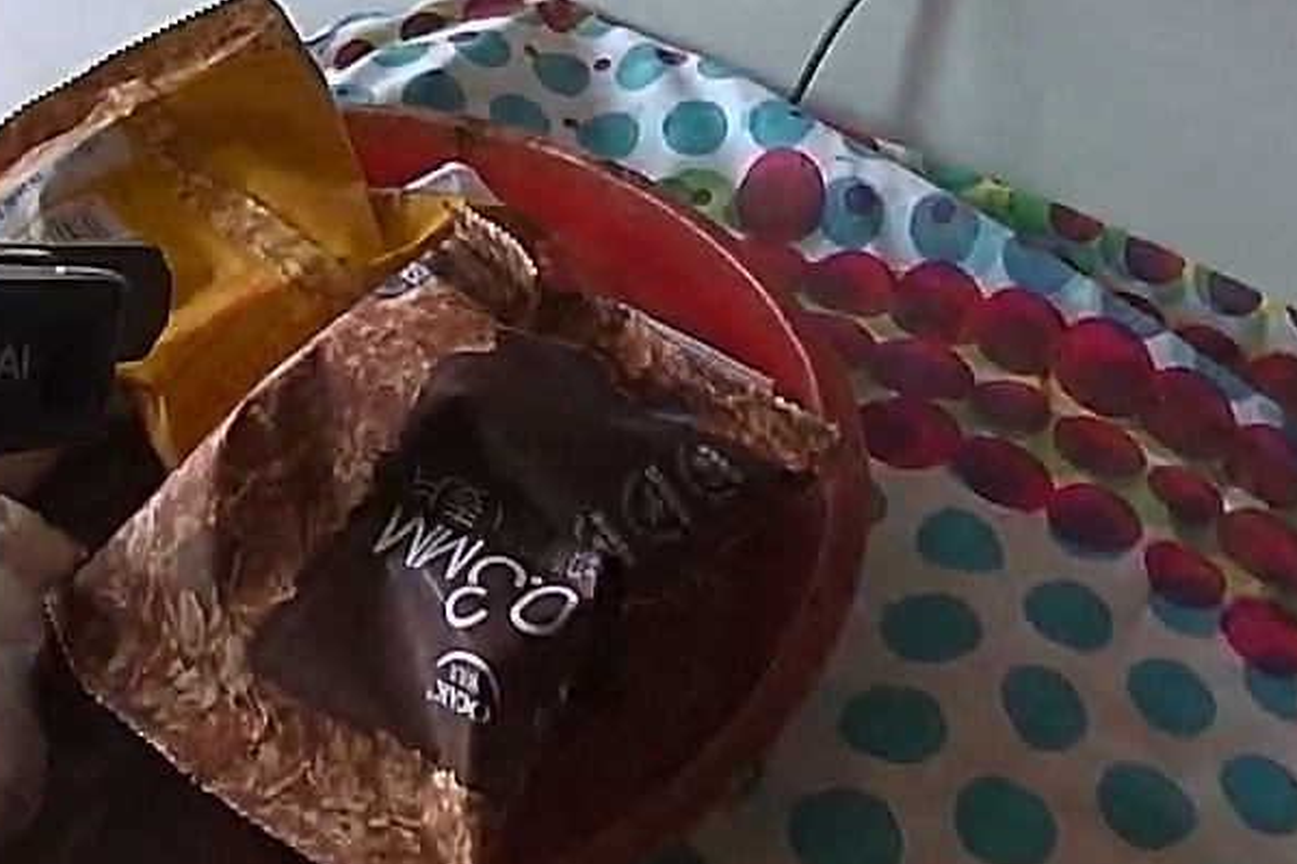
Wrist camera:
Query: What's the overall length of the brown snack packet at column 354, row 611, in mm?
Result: 123
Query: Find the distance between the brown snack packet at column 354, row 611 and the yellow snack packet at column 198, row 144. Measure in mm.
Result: 158
